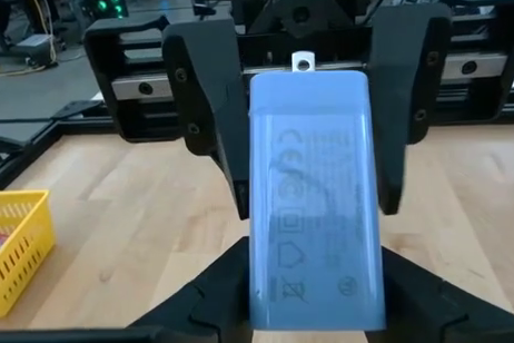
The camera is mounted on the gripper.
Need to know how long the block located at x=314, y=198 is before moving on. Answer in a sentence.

The estimated length of the block located at x=314, y=198 is 5.3 centimetres.

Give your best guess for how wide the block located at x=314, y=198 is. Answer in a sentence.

The block located at x=314, y=198 measures 2.6 centimetres across.

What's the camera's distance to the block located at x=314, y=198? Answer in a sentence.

As far as I can tell, the block located at x=314, y=198 is 7.1 centimetres from the camera.

